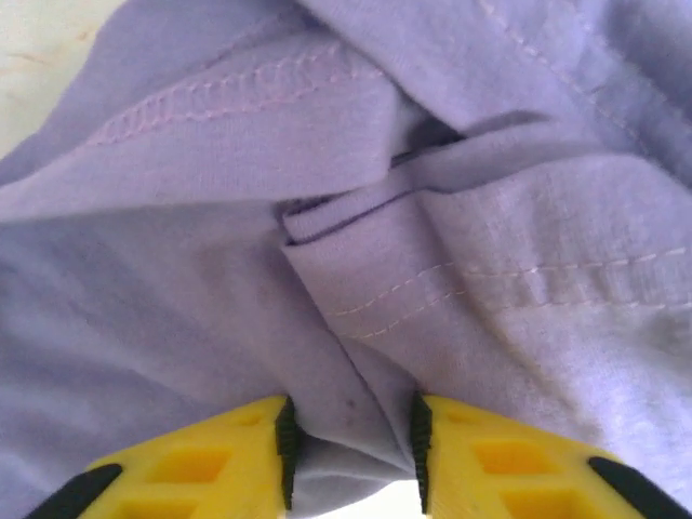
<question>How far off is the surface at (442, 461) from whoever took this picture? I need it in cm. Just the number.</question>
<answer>6.5</answer>
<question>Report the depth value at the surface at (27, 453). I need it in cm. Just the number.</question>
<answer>9.6</answer>
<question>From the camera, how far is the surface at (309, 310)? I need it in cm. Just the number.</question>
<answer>8.5</answer>
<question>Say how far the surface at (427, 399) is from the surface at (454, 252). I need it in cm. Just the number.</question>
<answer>3.2</answer>
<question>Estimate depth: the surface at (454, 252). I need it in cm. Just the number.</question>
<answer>7.4</answer>
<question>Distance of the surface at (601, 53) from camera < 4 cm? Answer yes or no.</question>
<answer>no</answer>
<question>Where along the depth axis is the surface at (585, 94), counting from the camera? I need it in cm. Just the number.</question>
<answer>7.5</answer>
